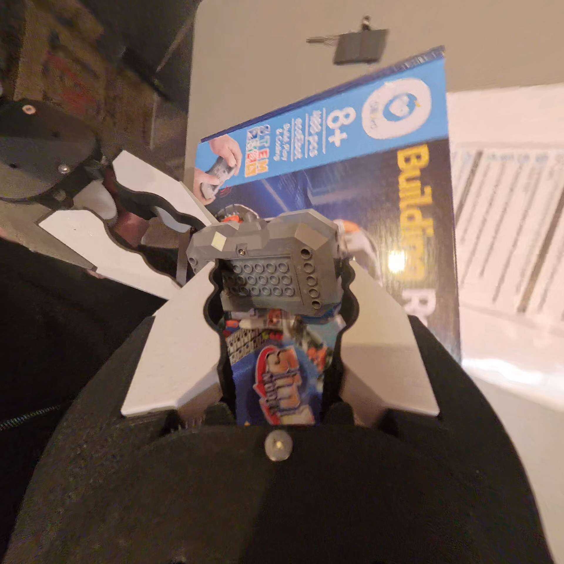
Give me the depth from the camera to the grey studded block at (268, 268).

Somewhere near 13.8 centimetres.

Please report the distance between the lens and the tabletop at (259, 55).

I'd say 31.2 centimetres.

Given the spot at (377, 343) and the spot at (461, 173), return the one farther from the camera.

The spot at (461, 173) is further away.

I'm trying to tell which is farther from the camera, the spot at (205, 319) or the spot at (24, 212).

Probably the spot at (24, 212).

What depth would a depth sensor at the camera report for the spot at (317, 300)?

Maybe 13.5 centimetres.

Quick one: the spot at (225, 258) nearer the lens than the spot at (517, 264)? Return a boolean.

True

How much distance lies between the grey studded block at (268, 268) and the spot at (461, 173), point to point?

approx 18.6 centimetres

